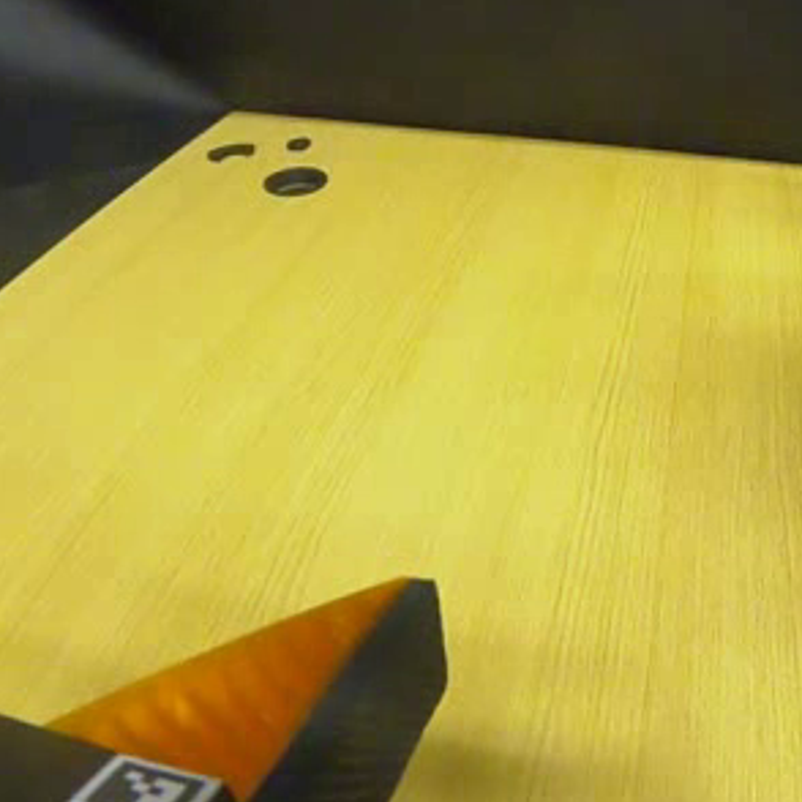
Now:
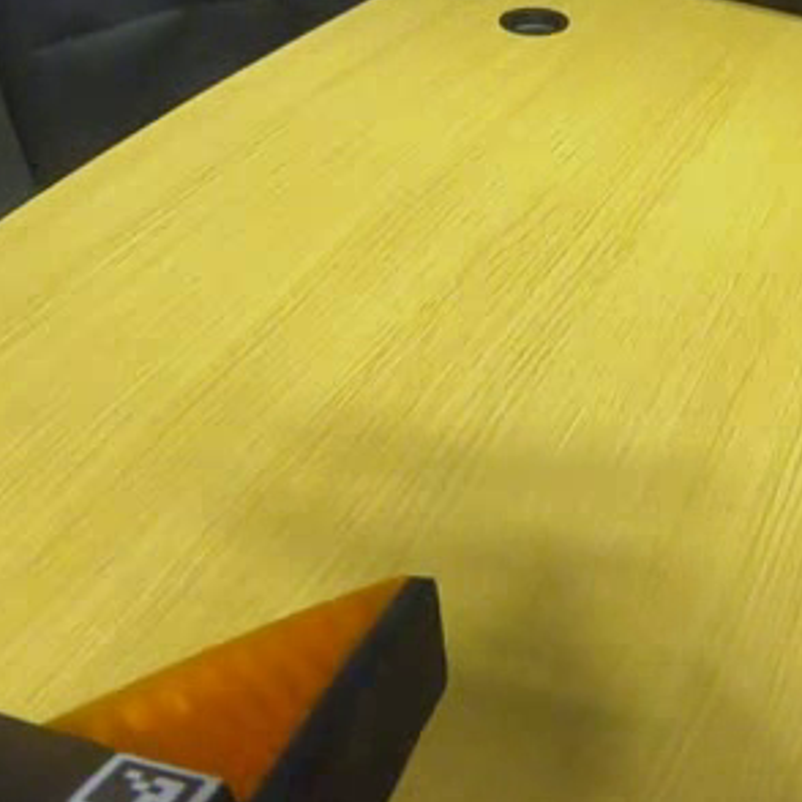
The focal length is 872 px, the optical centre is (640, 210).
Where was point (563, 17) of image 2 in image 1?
[321, 174]
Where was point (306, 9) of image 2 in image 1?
[86, 184]
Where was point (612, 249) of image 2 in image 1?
[391, 377]
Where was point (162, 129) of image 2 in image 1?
out of view
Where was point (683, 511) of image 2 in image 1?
[493, 589]
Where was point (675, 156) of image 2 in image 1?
[435, 285]
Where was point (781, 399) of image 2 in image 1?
[560, 483]
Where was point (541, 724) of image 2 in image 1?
[419, 778]
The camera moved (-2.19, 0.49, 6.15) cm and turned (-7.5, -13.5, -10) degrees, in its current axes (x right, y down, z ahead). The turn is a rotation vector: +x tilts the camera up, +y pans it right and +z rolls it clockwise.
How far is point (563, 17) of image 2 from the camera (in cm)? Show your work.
Match in image 1: (321, 174)
Lens distortion: too large to triangulate
Depth ~ 68.1 cm
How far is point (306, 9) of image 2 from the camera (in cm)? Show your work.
Match in image 1: (86, 184)
Lens distortion: too large to triangulate
Depth ~ 73.6 cm
